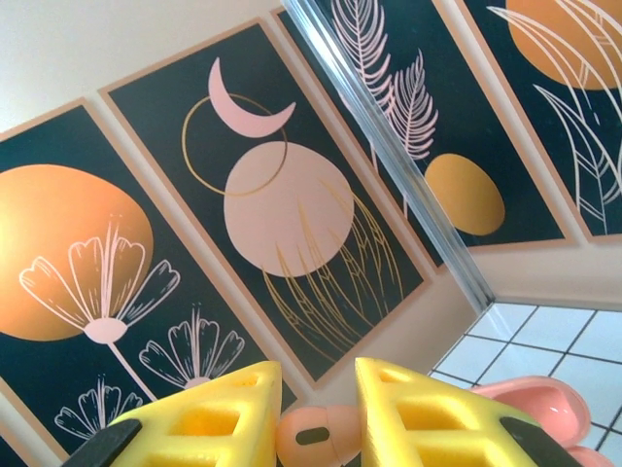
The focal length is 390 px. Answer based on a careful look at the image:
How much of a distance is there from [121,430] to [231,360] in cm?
62.6

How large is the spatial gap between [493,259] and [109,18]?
2.698 feet

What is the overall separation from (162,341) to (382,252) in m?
0.439

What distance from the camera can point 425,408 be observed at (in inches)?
2.76

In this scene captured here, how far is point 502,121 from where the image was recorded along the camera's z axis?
0.578 metres

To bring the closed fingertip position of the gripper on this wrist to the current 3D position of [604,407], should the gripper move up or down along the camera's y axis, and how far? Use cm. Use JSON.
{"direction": "down", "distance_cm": 17.0}

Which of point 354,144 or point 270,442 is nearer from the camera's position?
point 270,442

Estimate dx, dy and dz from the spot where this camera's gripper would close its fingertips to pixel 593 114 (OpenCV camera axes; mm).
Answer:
(353, -189, 384)

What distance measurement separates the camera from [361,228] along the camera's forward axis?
768 millimetres

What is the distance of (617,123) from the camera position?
0.462m

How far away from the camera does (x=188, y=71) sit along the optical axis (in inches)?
26.35

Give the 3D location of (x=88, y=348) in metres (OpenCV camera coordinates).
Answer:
(-0.336, 0.168, 0.576)

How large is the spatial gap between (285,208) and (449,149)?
0.317 meters

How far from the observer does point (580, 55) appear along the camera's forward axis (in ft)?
1.478

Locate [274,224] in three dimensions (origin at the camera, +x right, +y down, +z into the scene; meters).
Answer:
(-0.066, -0.024, 0.704)

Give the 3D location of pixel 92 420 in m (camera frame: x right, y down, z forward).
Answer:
(-0.327, 0.274, 0.569)

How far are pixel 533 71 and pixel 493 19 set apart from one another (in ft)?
0.283

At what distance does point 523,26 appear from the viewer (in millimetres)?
480

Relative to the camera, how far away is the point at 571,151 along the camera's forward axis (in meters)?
0.524

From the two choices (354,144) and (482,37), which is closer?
(482,37)

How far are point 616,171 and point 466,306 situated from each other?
0.425 m

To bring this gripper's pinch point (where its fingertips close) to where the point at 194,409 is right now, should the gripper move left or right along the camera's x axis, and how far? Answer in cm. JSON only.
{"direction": "left", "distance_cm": 2.3}

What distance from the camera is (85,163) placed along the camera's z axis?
0.596m

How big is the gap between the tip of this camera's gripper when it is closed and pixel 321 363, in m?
0.648

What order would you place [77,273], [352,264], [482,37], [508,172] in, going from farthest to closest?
[352,264] > [508,172] > [77,273] > [482,37]

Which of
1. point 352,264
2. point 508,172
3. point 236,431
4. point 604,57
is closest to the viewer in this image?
point 236,431

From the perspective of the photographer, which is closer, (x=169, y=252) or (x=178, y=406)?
(x=178, y=406)
